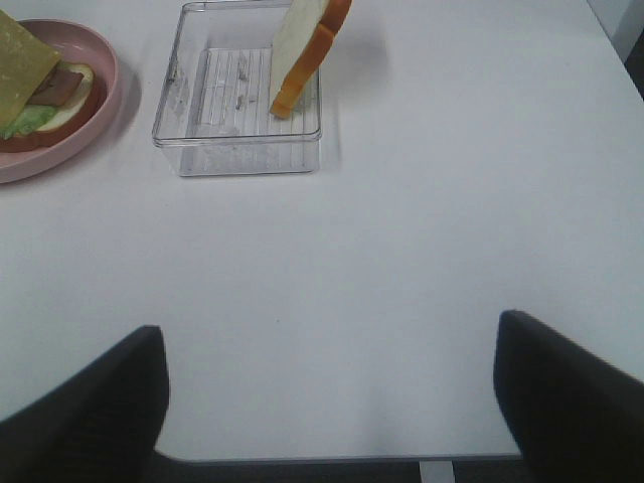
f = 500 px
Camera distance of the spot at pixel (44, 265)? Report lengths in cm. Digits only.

39

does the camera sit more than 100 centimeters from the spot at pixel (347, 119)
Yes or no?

no

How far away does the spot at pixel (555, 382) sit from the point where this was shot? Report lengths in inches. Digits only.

4

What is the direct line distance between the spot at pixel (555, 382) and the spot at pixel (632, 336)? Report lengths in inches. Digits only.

12

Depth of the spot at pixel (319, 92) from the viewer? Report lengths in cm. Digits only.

45

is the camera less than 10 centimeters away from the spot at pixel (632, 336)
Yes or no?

no

